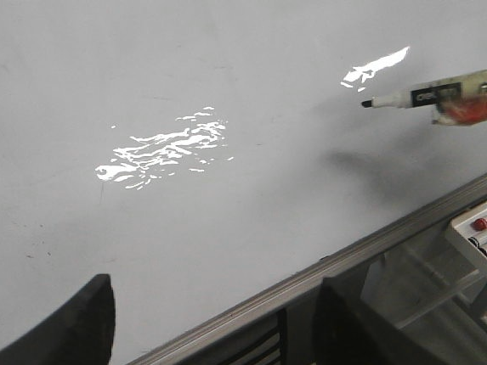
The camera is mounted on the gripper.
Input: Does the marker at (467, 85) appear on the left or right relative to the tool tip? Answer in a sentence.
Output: The marker at (467, 85) lies to the gripper's right.
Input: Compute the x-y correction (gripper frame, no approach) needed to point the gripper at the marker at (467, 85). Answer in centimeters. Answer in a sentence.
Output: In the gripper's own frame, pointing the fingers straight at the marker at (467, 85) calls for a shift of 16 centimeters to the right and 4 centimeters up.
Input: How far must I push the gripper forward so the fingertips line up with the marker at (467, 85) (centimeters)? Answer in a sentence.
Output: Along the gripper's pointing direction, the marker at (467, 85) lies ahead of the fingertips by 16 centimeters.
